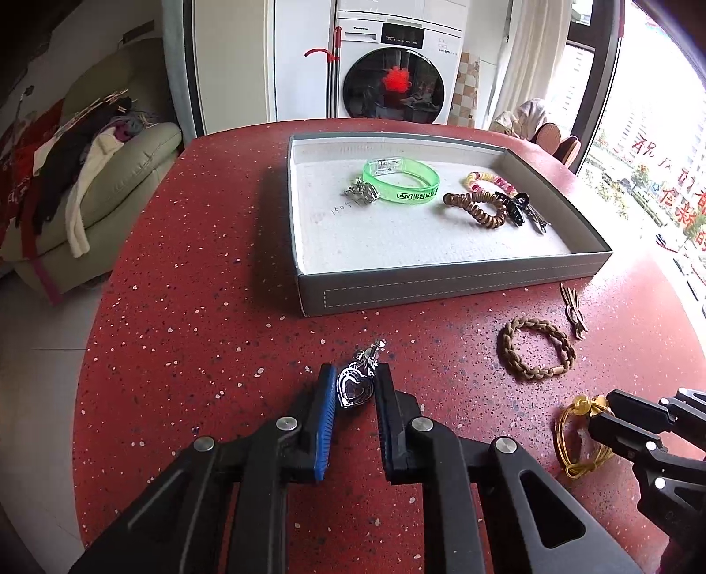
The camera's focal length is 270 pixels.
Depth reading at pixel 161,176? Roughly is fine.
0.65 metres
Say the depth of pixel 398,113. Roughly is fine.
1.08 metres
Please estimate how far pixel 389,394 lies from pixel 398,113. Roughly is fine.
1.38 metres
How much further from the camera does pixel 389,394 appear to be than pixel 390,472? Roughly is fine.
0.03 metres
